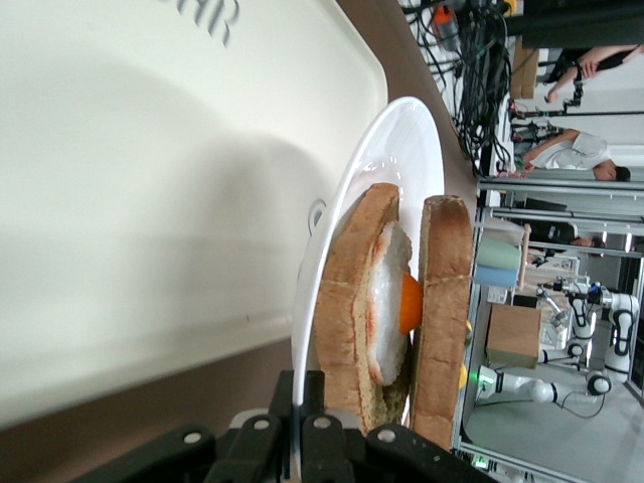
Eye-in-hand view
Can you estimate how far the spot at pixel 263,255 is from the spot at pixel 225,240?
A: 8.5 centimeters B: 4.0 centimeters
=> B
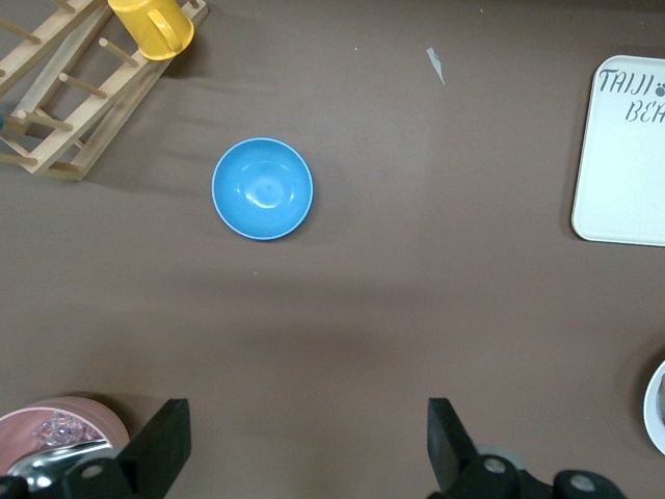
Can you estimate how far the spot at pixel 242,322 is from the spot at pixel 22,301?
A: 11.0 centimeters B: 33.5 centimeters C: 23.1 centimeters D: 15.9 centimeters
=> B
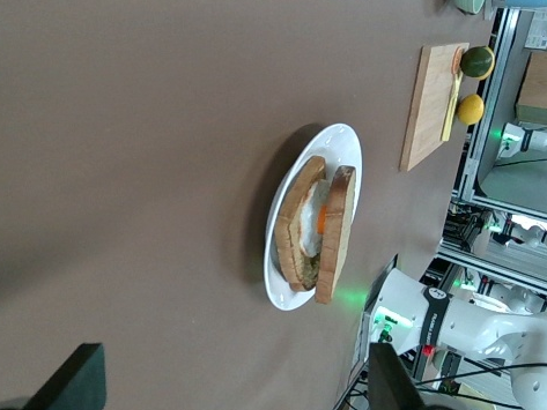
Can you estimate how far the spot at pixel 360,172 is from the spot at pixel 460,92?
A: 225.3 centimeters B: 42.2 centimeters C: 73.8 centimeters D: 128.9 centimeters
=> C
